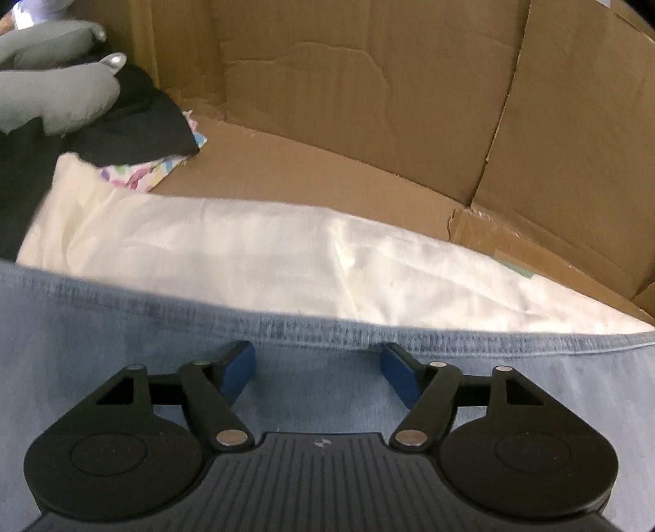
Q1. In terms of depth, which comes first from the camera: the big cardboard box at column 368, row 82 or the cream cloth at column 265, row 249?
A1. The cream cloth

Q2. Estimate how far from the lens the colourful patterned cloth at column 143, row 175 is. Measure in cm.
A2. Approximately 23.3 cm

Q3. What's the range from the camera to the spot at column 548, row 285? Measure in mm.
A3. Approximately 177 mm

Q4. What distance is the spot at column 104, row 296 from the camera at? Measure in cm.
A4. Approximately 14.0 cm

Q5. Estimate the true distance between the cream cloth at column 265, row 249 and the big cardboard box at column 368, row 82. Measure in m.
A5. Approximately 0.170 m

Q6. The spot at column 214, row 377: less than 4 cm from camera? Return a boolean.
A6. False

